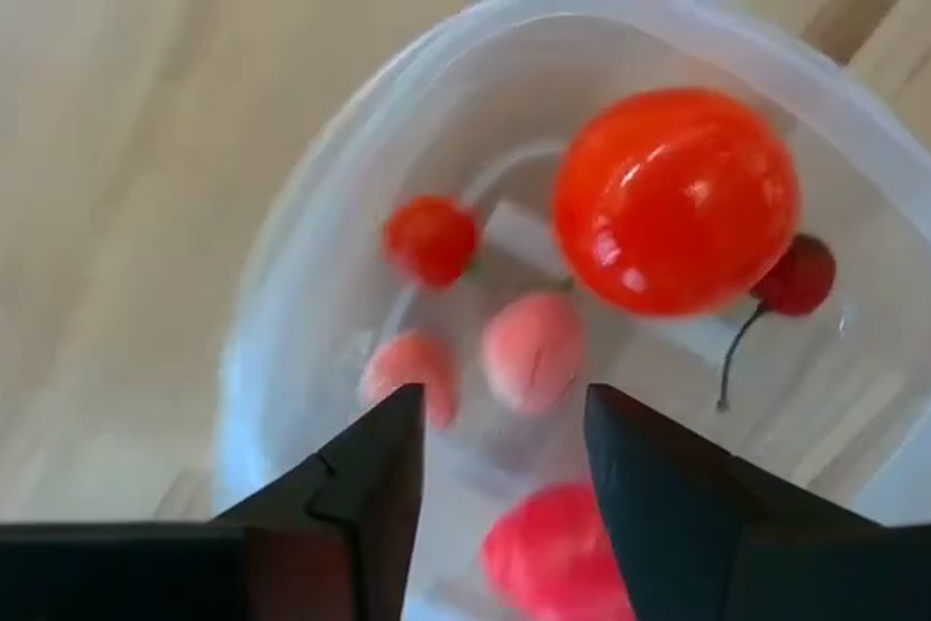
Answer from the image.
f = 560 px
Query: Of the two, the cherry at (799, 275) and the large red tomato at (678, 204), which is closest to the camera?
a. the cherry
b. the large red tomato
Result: b
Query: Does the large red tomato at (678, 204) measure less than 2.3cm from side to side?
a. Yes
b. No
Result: b
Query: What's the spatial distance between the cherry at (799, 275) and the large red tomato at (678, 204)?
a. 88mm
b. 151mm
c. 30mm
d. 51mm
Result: d
